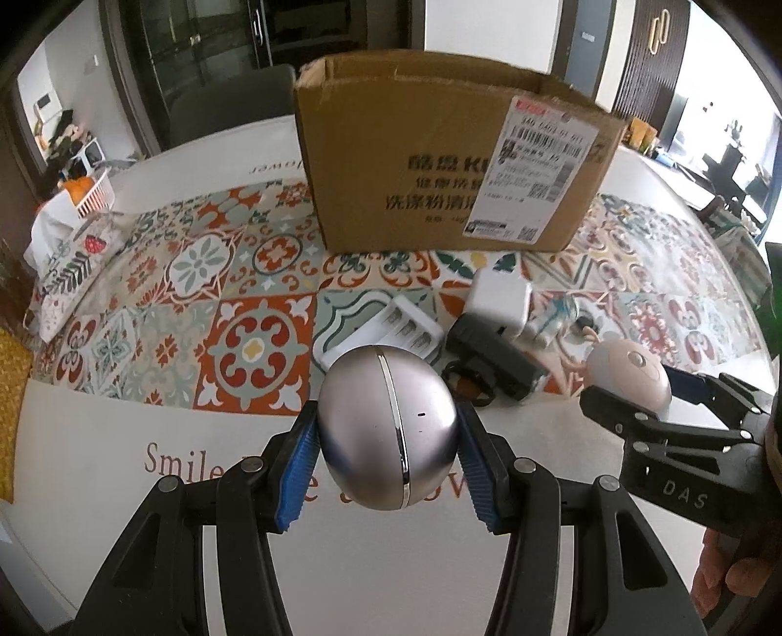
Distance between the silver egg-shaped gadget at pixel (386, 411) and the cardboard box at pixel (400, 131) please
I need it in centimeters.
About 16.2 cm apart.
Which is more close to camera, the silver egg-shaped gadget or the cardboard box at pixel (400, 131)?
The silver egg-shaped gadget.
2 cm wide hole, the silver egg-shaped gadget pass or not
No.
